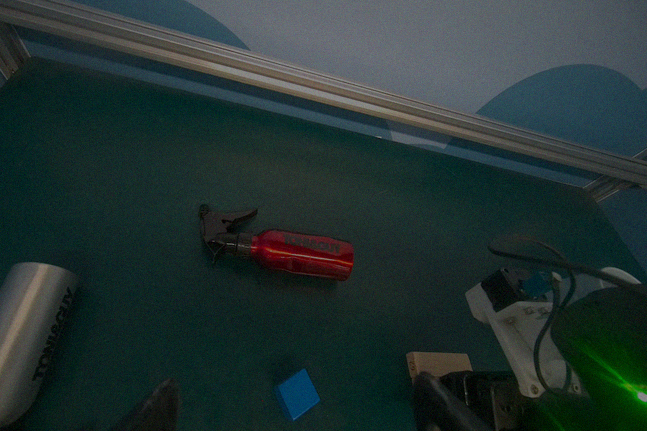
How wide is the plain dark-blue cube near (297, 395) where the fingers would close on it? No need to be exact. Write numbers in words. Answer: Three centimetres
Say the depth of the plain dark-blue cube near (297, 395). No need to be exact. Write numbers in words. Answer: Twenty-three centimetres
